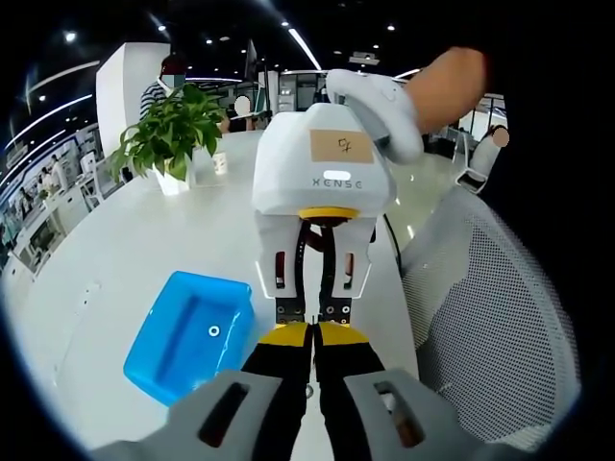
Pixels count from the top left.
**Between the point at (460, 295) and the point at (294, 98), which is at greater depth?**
the point at (294, 98)

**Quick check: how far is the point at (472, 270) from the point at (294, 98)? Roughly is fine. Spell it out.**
five hundred sixty-five centimetres

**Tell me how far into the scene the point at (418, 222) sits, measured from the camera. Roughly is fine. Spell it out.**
one hundred eighty-two centimetres

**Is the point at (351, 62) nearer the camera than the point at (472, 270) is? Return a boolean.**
false

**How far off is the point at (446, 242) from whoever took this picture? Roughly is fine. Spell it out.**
twenty-five centimetres

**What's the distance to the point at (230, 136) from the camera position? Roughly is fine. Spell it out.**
one hundred thirty-three centimetres

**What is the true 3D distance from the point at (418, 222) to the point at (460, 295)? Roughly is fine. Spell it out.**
one hundred eighty-four centimetres

